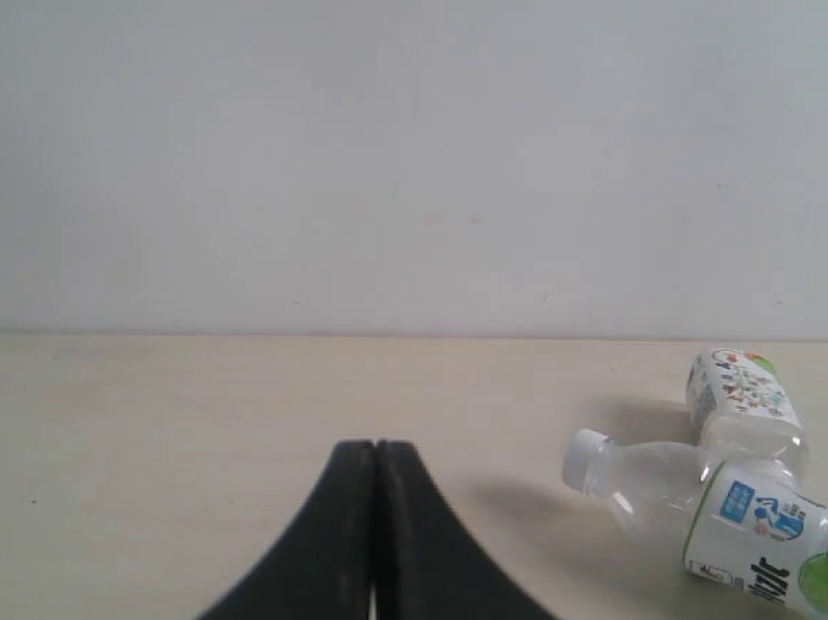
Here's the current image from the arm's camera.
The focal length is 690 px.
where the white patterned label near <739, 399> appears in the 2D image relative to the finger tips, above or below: above
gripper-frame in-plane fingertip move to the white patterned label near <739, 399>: right 9 in and down 6 in
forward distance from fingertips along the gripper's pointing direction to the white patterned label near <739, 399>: 12 in
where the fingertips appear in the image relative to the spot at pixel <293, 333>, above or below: below
